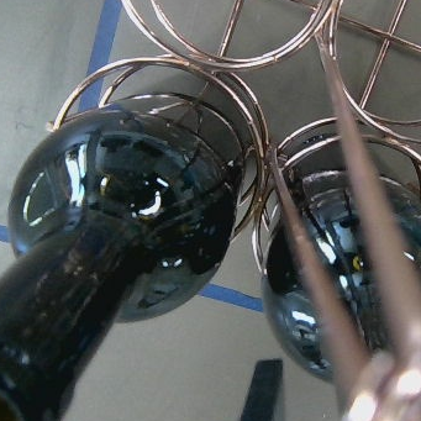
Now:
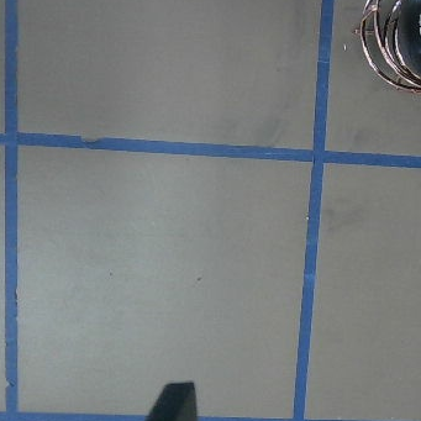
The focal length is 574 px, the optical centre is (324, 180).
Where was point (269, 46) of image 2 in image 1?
[10, 92]
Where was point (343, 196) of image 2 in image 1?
hidden
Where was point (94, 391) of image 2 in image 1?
out of view
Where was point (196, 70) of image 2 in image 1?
out of view
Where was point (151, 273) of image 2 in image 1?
out of view
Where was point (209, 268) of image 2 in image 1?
out of view
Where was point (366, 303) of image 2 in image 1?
out of view
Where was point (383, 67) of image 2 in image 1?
hidden
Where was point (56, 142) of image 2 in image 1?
out of view
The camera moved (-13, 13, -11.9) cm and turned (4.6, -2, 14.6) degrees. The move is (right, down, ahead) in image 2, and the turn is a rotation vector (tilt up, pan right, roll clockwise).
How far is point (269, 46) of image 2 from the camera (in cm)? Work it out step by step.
Match in image 1: (10, 92)
Lens distortion: small
Without the rotation = (10, 92) rotated by (-4.6, 2, -14.6) degrees = (30, 217)
Parallax in x = 30 − 269 = -239 px
Pixels from centre = 30 − 324 = -294 px
Depth = (focal length × move right − pixels from centre × move ahead) / parallax = (574 × (-13) − (-294) × (-11.9)) / (-239) = (-7462 − 3498.6) / (-239) = -10960.6 / (-239) = 45.9 cm
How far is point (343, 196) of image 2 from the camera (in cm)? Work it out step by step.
Match in image 1: hidden, so can't triangulate
Depth by eye ≈ 48.3 cm
